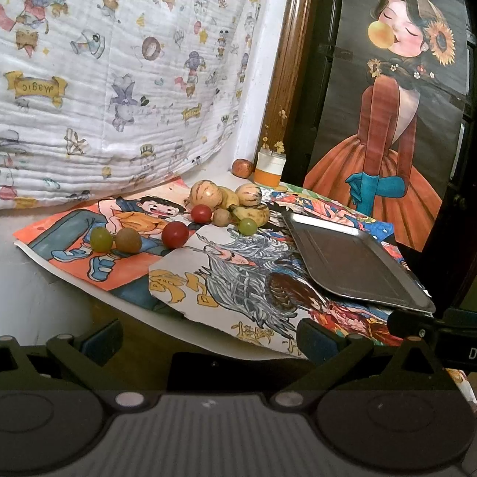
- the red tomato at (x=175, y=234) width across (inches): 1.1
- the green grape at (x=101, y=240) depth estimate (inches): 10.0
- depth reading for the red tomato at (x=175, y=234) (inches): 11.5
